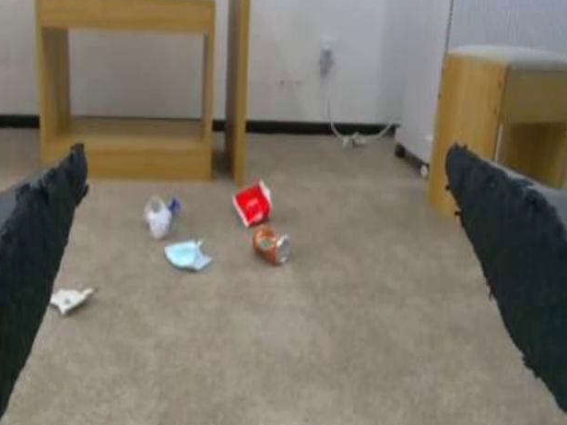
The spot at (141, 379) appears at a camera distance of 0.74 metres.
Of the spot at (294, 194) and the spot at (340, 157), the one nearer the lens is the spot at (294, 194).
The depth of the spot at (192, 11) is 1.39 metres.
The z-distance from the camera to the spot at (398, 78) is 2.27 metres.
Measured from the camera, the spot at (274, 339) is 0.87 metres away.
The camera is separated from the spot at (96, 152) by 1.42 metres.
